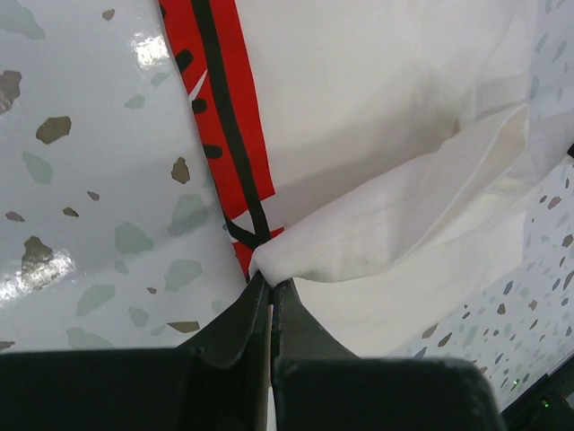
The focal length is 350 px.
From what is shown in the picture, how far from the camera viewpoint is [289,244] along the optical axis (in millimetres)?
143

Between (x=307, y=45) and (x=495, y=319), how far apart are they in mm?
340

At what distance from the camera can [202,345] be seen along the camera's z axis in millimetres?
72

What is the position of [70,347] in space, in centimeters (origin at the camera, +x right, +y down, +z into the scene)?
(-11.0, 6.4, 17.1)

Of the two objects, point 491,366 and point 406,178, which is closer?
point 406,178

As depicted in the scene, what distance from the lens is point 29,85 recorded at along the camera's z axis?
0.426 feet

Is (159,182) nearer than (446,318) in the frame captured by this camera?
Yes

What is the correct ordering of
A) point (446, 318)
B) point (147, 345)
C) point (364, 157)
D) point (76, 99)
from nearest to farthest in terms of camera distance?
point (76, 99)
point (147, 345)
point (364, 157)
point (446, 318)

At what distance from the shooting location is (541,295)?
0.395 meters

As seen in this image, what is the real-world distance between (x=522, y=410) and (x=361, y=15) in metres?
0.550

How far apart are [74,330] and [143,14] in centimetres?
14.7

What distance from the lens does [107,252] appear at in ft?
0.537

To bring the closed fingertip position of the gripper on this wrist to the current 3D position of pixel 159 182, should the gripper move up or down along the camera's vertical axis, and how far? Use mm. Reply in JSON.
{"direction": "up", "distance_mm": 41}

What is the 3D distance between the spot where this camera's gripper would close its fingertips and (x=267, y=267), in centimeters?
1.6

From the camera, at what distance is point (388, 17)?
18.6 centimetres

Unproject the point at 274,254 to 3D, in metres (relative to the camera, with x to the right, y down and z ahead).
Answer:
(-0.007, 0.014, 0.138)

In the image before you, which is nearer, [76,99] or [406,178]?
[76,99]

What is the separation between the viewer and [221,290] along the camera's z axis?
20.0cm

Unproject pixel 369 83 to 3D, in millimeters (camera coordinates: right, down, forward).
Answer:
(43, -75, 194)

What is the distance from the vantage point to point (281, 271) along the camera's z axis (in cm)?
13.2

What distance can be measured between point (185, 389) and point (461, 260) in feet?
0.916

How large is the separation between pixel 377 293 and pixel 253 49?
170 mm

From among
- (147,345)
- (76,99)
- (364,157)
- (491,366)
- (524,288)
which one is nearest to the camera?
(76,99)

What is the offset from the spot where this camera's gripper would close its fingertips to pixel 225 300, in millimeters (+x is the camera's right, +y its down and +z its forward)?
(-31, 23, 55)

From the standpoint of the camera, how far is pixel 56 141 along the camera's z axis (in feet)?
0.458

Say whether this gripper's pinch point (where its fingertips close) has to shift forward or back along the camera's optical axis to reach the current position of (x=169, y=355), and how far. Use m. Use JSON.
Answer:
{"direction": "back", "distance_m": 0.115}

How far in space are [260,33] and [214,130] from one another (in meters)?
0.049
